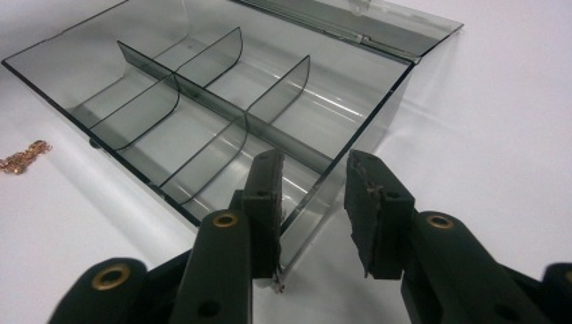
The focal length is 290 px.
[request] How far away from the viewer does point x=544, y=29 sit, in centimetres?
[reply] It's roughly 23.1 cm from the lens.
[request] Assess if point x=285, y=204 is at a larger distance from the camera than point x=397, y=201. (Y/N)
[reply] Y
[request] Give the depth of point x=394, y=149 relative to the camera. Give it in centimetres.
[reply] Approximately 16.9 cm.
